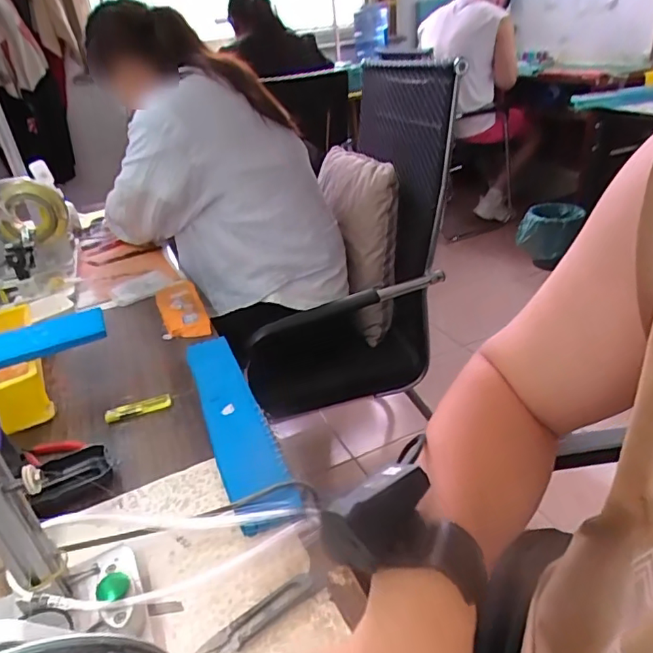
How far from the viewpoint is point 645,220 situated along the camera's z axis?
0.280 meters

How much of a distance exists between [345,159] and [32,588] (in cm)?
100.3

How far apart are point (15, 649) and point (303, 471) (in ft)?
4.021

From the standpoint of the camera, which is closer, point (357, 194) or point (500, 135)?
point (357, 194)

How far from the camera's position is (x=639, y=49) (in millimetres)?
2194

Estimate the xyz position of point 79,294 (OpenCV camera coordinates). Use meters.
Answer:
(-0.428, -0.056, 0.902)

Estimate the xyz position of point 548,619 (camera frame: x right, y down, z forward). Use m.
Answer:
(0.169, 0.223, 0.397)

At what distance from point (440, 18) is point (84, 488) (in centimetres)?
235.9

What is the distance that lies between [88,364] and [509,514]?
598 millimetres

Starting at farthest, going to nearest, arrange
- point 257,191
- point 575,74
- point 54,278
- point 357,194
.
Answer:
1. point 575,74
2. point 357,194
3. point 257,191
4. point 54,278

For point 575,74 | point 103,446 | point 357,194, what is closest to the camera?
point 103,446

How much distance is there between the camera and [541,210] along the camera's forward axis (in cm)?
222.5

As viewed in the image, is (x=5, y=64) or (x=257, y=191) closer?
(x=257, y=191)

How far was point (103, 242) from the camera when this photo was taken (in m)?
1.108

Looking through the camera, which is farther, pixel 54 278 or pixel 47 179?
pixel 47 179

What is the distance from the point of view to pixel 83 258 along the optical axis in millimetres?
1055

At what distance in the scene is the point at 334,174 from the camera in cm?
118.6

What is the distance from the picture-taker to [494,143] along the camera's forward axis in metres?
2.502

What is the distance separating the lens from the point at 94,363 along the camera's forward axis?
742 millimetres

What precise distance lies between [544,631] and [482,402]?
6.96 inches

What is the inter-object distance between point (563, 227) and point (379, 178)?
1.424 meters

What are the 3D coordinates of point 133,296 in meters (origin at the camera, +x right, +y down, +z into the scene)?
(-0.334, -0.052, 0.902)

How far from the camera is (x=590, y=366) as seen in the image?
0.349 meters
